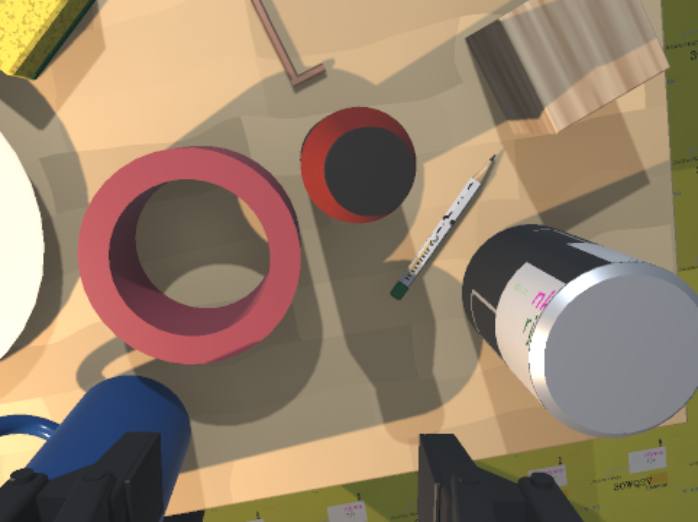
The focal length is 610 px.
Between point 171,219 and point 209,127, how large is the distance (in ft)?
0.176

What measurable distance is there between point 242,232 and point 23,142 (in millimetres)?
124

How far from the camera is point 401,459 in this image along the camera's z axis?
0.367 m

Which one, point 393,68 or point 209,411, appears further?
point 209,411

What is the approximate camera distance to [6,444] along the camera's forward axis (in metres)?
0.345

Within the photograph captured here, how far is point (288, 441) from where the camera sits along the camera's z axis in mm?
359

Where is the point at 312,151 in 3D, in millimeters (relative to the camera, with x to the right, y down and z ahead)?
(-14, -42, 230)

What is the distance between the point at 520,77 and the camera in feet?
0.917

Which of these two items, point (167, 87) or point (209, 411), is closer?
point (167, 87)

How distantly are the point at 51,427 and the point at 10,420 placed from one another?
20mm

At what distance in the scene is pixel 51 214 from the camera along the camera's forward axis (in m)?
0.321

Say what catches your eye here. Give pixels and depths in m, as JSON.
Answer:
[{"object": "hex key", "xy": [281, 49], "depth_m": 0.309}, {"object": "bottle", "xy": [358, 164], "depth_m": 0.202}, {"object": "cube", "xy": [569, 49], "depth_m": 0.269}, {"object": "can", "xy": [588, 328], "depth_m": 0.240}, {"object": "pencil", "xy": [440, 232], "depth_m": 0.333}]

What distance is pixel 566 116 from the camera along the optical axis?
0.275 meters

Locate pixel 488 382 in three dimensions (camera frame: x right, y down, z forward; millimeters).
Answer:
(82, 71, 361)

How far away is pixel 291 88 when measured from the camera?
0.318 m

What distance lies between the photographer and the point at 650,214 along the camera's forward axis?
1.143 ft

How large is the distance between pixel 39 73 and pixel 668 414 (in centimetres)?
33.2
